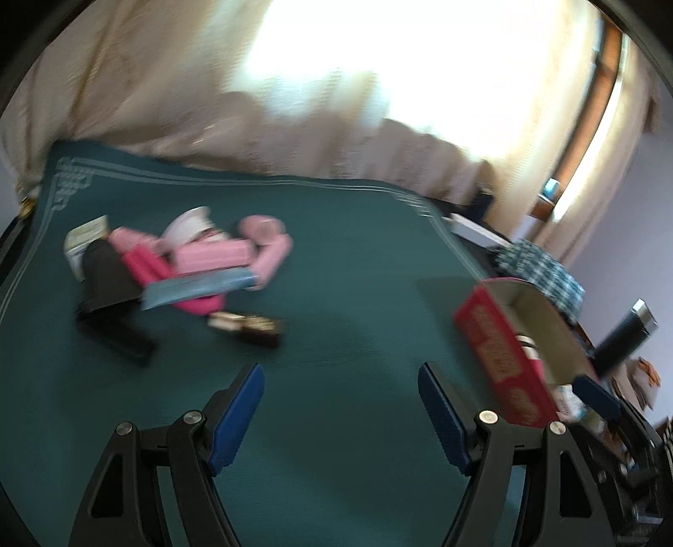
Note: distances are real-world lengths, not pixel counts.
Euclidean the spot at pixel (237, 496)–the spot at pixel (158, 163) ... 19 inches.
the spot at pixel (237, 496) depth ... 5 inches.
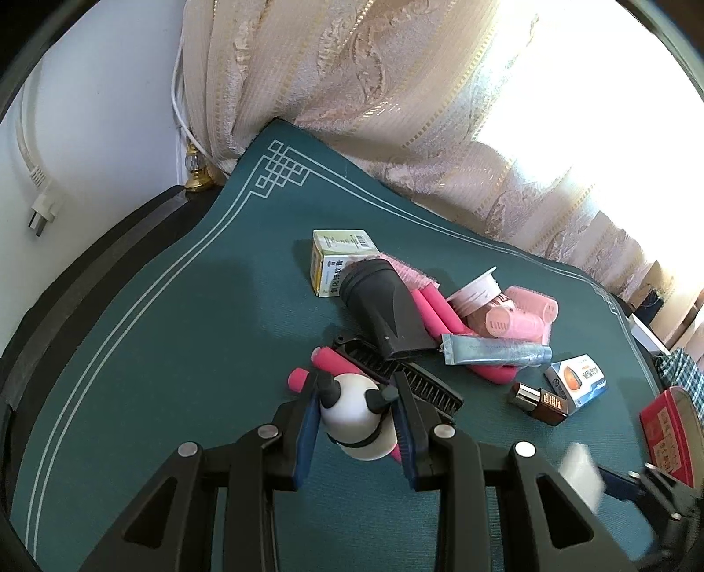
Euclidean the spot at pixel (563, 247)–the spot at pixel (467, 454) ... 21 inches.
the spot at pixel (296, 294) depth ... 9 inches.
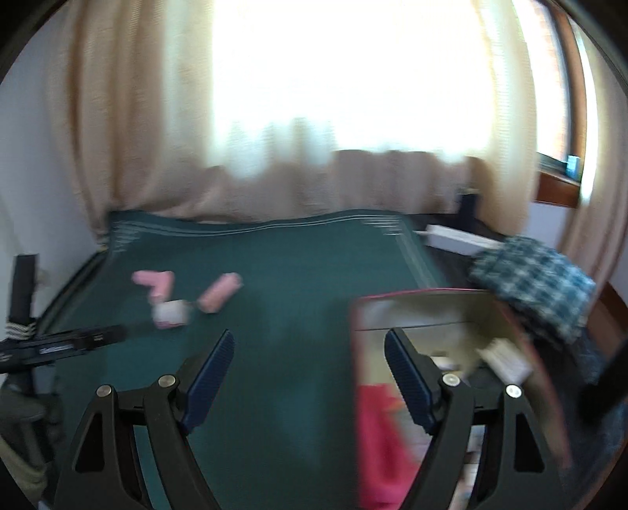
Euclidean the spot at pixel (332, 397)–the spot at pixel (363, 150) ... 19 inches.
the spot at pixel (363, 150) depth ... 19 inches.
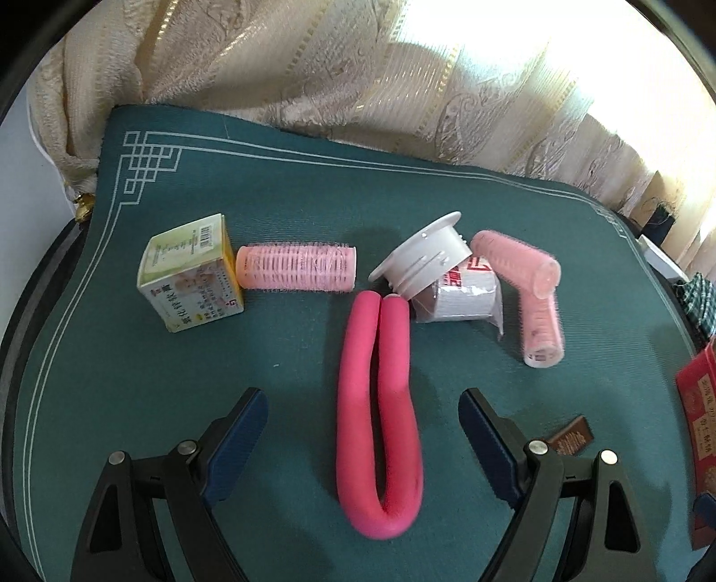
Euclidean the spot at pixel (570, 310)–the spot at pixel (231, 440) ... 9 inches.
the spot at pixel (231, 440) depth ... 3 inches.
